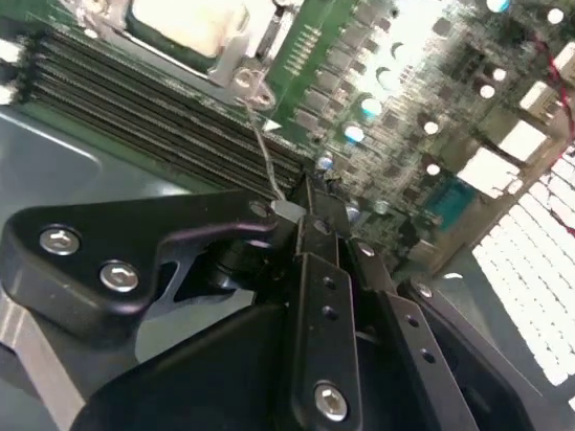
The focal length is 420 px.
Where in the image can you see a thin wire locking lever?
[263, 148]

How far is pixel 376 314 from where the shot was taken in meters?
0.097

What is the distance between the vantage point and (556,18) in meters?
0.167

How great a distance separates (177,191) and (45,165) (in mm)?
65

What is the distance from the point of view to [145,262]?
0.247 feet

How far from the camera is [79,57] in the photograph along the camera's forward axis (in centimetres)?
18.8

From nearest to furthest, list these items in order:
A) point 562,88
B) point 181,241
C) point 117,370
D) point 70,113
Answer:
point 117,370 < point 181,241 < point 562,88 < point 70,113

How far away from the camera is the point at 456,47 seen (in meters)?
0.184

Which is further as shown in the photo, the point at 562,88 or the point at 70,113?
the point at 70,113

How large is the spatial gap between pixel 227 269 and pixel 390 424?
0.054 metres

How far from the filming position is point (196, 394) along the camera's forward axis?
6.1 centimetres

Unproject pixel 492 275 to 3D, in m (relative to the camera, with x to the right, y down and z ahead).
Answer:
(0.089, 0.026, 0.178)

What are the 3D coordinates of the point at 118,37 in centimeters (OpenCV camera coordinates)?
(-7.5, -7.9, 18.4)

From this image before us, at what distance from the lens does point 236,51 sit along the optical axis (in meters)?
0.183

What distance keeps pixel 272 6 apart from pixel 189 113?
0.063m

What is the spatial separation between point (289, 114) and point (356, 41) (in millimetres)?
45

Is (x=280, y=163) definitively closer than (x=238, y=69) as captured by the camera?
No

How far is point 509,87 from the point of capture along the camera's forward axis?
0.187 meters

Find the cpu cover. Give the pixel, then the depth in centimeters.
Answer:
(269, 18), 17.6 centimeters
